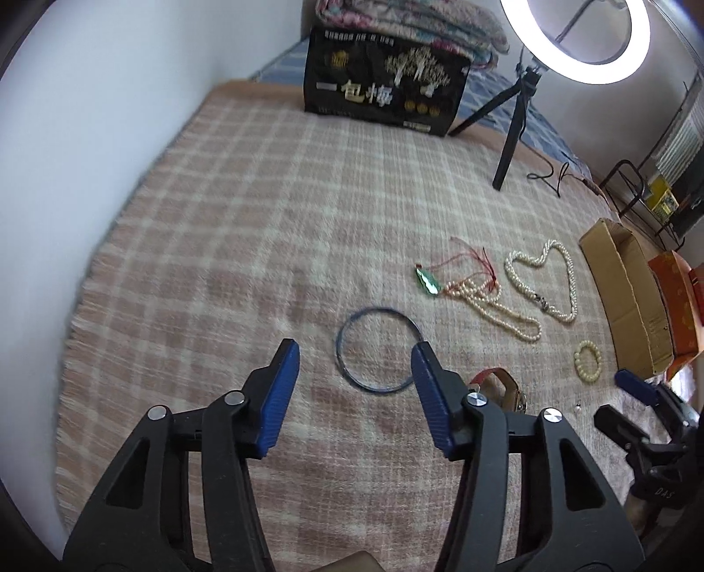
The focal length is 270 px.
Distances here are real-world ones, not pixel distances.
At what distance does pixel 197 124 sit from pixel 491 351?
1.553 feet

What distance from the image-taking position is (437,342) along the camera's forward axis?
0.705 ft

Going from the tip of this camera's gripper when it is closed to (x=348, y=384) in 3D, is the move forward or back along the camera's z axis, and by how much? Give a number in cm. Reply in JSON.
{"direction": "forward", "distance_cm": 5.7}

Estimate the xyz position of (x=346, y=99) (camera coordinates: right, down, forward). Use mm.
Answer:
(-9, -260, 337)

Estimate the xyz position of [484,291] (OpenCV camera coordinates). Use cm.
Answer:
(13.2, 1.5, 25.0)

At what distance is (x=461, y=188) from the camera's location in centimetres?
32.6

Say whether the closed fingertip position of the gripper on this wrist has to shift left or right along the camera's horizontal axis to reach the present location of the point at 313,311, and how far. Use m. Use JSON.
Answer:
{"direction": "left", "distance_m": 0.031}

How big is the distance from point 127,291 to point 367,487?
257 millimetres

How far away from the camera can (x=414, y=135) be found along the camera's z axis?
372mm

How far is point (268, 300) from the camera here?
207 millimetres

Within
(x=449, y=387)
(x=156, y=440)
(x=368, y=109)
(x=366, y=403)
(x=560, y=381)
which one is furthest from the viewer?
(x=368, y=109)

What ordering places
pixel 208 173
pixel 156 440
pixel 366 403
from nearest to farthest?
pixel 156 440 < pixel 366 403 < pixel 208 173

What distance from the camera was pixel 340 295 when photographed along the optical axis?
8.68 inches

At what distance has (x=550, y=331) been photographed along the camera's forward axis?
0.776ft

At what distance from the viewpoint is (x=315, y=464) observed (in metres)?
0.155

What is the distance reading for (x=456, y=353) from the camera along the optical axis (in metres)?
0.213

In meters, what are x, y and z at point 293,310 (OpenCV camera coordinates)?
(-0.046, 0.026, 0.207)

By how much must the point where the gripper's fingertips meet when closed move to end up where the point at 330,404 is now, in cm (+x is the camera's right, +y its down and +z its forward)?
(-1.6, 5.6, 4.9)

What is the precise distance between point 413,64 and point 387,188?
0.686ft

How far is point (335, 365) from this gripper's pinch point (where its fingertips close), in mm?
71

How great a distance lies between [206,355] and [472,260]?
26.4 centimetres

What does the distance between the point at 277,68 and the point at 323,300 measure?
63.9cm

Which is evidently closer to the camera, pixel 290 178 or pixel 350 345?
pixel 350 345

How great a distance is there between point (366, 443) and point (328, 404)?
0.132 ft

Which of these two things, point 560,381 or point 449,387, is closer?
point 449,387

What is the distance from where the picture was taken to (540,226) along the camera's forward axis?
1.059 feet

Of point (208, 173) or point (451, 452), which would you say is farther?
point (208, 173)
